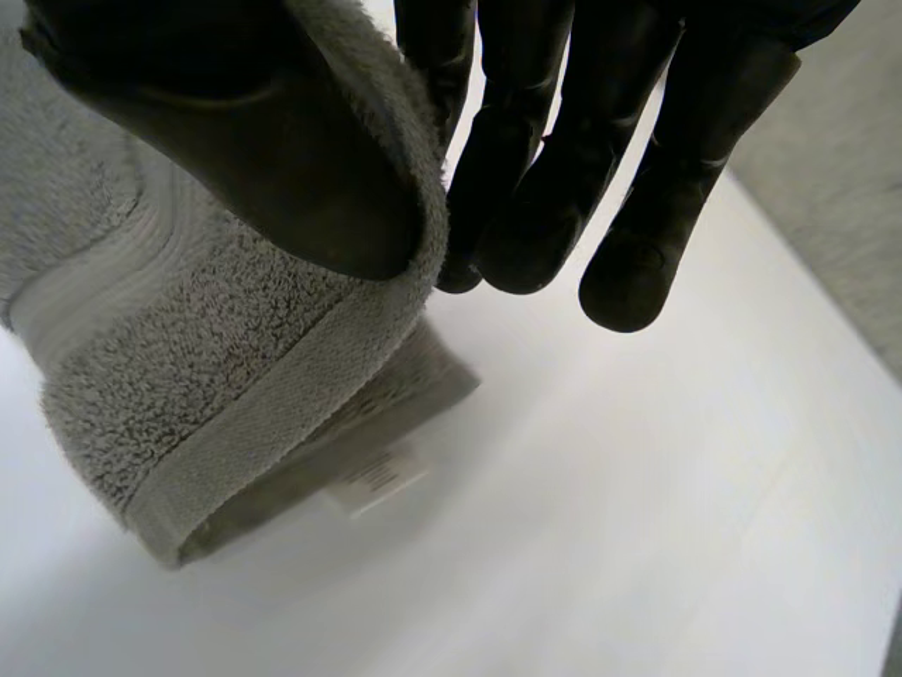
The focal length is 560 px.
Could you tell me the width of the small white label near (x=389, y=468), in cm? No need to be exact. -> ~2 cm
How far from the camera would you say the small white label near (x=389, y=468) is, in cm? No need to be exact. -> ~25 cm
